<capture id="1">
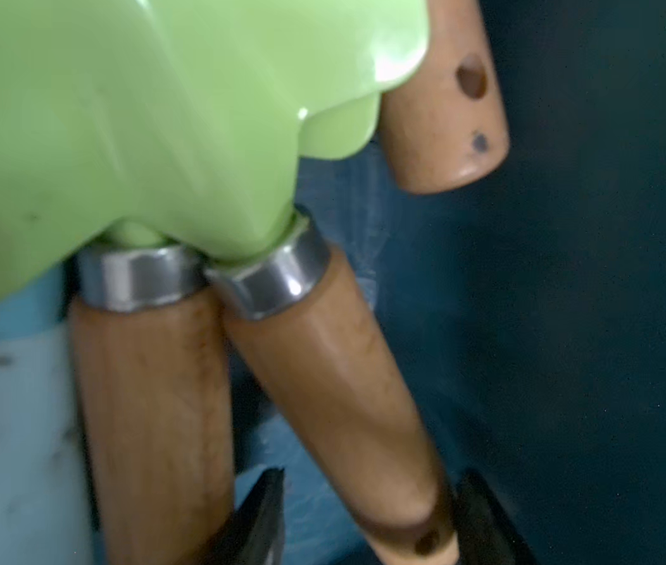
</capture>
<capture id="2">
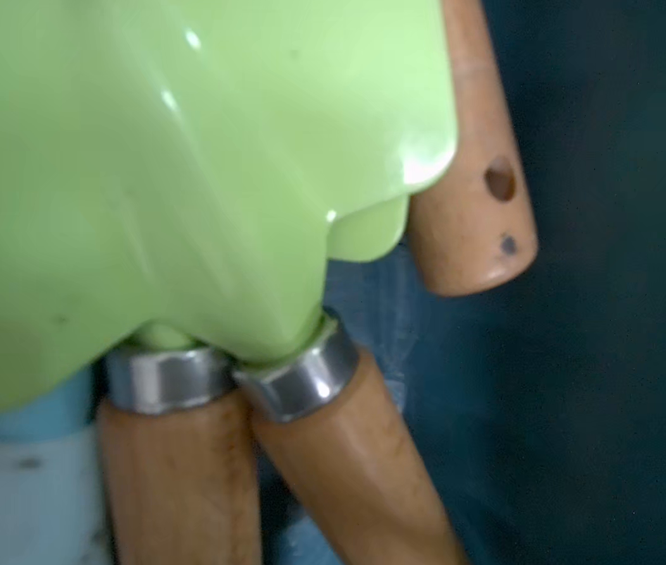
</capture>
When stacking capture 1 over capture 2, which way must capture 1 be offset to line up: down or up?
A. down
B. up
A
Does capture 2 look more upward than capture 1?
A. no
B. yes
B
